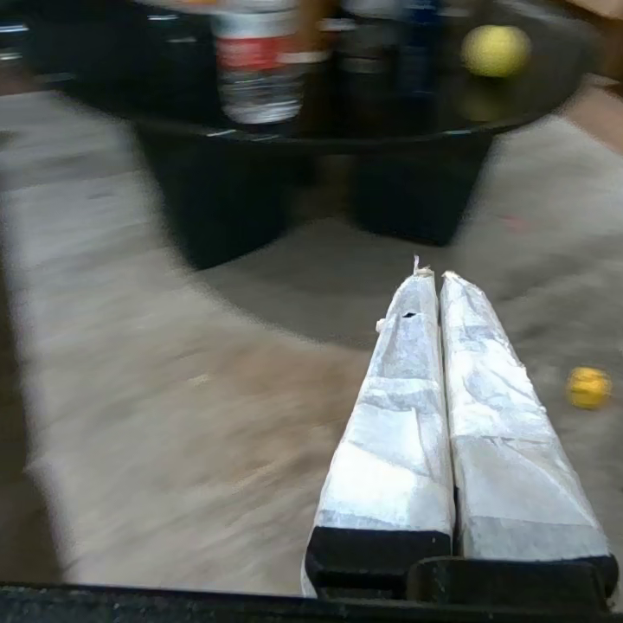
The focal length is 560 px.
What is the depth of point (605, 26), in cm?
186.3
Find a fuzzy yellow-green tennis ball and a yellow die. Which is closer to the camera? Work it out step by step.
Fuzzy yellow-green tennis ball: at (496, 44), depth ≈ 73.2 cm
Yellow die: at (587, 383), depth ≈ 89.2 cm
Comparison: 73.2 < 89.2
Closer to the camera: fuzzy yellow-green tennis ball
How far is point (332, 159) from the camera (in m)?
1.338
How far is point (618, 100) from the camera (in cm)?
182.2
